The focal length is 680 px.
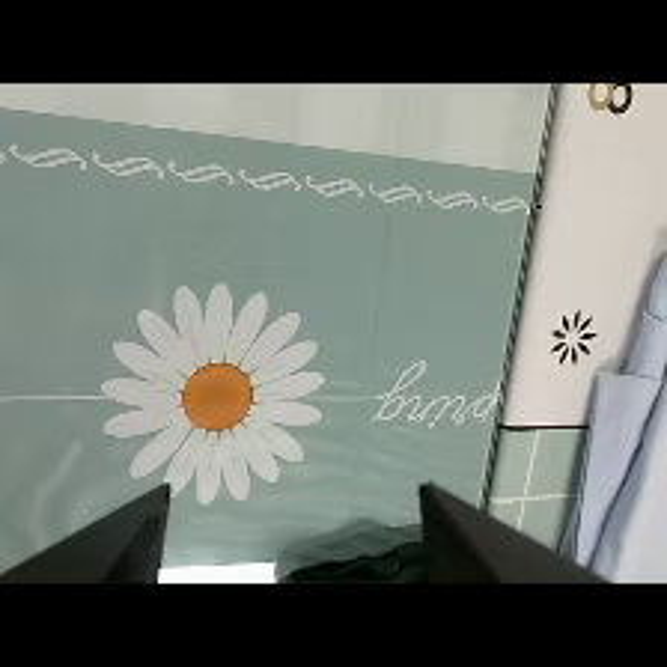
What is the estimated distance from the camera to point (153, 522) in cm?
17.7

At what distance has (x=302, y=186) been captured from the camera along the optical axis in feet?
1.186

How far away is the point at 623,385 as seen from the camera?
439 millimetres

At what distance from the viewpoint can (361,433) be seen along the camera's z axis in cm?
41.1

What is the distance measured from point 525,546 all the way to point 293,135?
0.264m

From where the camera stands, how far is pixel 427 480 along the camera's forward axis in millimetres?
434

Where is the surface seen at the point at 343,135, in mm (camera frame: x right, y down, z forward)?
(29, -125, 362)

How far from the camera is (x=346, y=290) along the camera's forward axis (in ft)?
1.261

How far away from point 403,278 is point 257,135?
0.378 ft

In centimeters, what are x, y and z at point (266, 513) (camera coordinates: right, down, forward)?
(-1.4, 8.4, 40.3)

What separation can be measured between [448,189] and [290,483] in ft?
0.633

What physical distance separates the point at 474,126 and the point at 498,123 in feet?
0.050

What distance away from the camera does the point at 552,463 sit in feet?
1.494

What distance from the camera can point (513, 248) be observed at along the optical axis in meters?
0.410

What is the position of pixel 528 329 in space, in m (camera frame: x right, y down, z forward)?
(0.147, -0.026, 0.419)

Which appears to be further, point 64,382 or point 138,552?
point 64,382

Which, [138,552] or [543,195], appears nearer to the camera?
[138,552]

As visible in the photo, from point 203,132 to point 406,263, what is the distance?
0.134m

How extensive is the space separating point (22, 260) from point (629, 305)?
360 mm

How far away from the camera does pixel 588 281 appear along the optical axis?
421 millimetres
